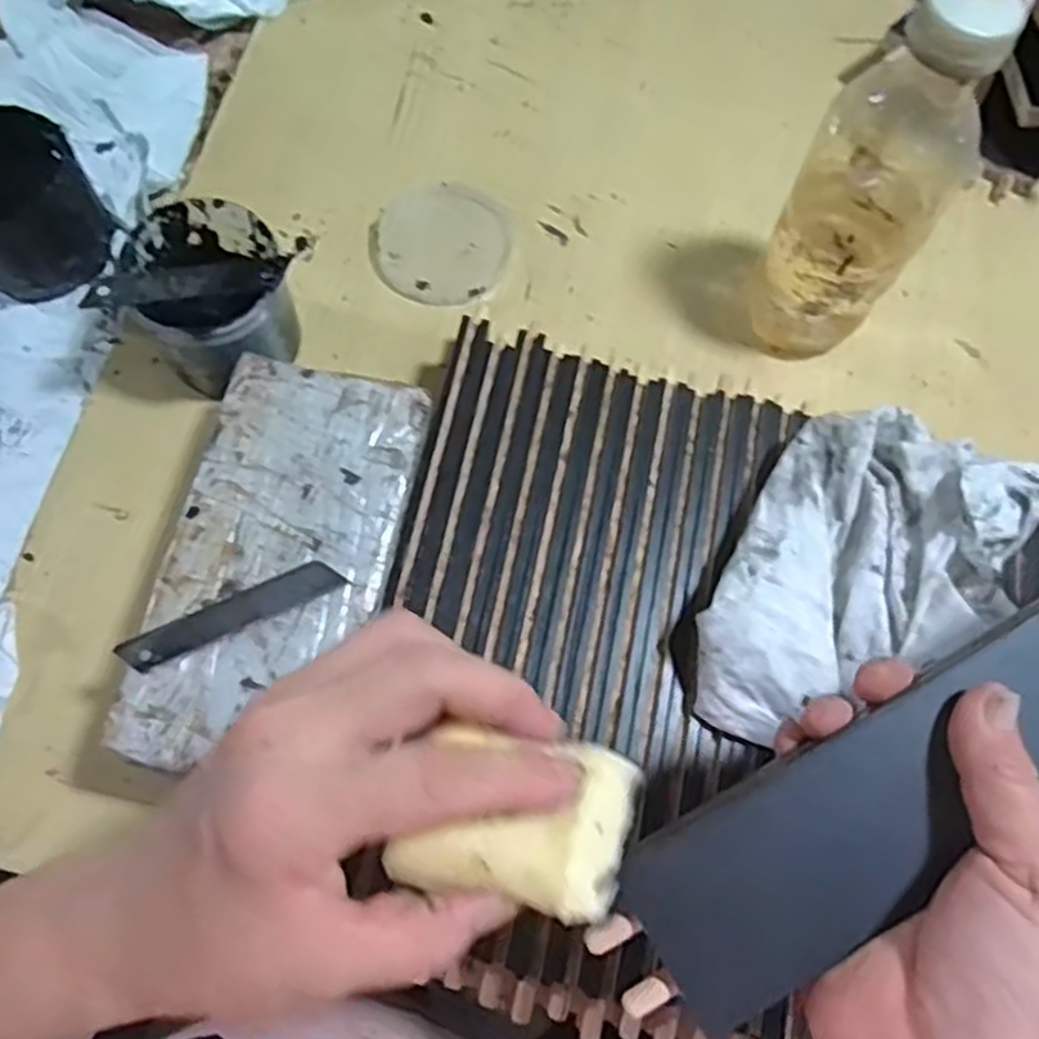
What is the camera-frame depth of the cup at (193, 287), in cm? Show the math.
Opposite edges: (130, 233), (296, 355)
Physical span across the line of sight: about 11.2 cm
Span in pixels = sqrt((296 - 130)^2 + (355 - 233)^2) = 206 px
Focal length: about 860 px
Distance = focal length * physical span / span in pixels = 860 * 11.2 / 206 = 46.8 cm
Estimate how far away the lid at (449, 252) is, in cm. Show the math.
Opposite edges: (369, 244), (511, 244)
Physical span across the line of sight: about 8.8 cm
Span in pixels = 511 - 369 = 142 px
Distance = focal length * physical span / span in pixels = 860 * 8.8 / 142 = 53.3 cm
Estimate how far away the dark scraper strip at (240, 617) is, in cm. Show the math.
Opposite edges: (122, 661), (334, 571)
Physical span across the line of sight: about 10.3 cm
Span in pixels = sqrt((334 - 122)^2 + (661 - 571)^2) = 230 px
Distance = focal length * physical span / span in pixels = 860 * 10.3 / 230 = 38.5 cm
